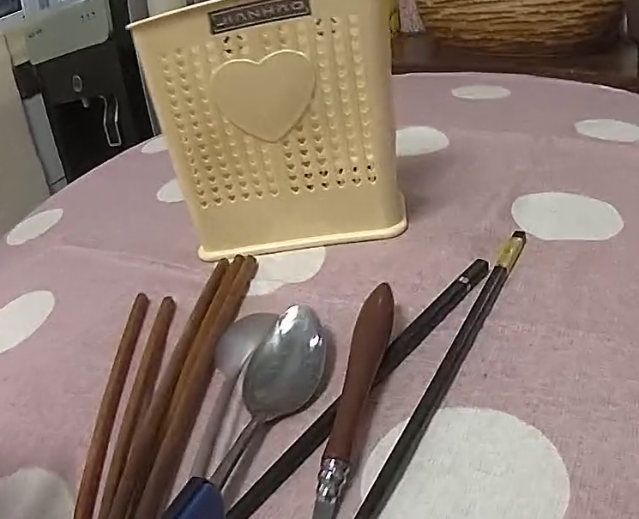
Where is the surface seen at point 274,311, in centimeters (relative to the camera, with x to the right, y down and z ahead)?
(-2.3, 2.6, 26.9)

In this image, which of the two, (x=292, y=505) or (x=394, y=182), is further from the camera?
(x=394, y=182)

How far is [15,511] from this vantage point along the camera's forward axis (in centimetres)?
18.6

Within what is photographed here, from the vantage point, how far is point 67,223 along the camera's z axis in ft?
1.527

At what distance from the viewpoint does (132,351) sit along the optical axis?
0.872 feet

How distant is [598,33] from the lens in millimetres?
709

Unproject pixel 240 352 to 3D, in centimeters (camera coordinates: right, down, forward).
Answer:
(-3.6, 4.1, 23.6)

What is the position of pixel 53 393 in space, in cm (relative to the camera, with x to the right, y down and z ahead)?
(-14.6, 6.4, 25.2)

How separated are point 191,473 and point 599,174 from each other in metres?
0.331

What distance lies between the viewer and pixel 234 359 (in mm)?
235

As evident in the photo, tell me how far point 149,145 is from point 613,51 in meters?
0.748

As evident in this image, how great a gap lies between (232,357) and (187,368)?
0.022m

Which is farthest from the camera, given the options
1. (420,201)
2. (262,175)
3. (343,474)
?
(420,201)

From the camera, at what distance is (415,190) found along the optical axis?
0.363 metres

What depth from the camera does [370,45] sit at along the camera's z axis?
256mm

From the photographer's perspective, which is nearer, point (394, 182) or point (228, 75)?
point (228, 75)

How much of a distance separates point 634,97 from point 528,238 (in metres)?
0.385

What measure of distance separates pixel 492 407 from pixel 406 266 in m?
0.110

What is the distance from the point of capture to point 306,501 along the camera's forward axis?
16.9 cm

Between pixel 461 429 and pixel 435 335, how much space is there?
5.6 cm

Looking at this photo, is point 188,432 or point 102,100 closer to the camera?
point 188,432

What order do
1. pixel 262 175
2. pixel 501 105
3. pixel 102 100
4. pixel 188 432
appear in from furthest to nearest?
pixel 102 100
pixel 501 105
pixel 262 175
pixel 188 432

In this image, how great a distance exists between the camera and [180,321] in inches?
11.08
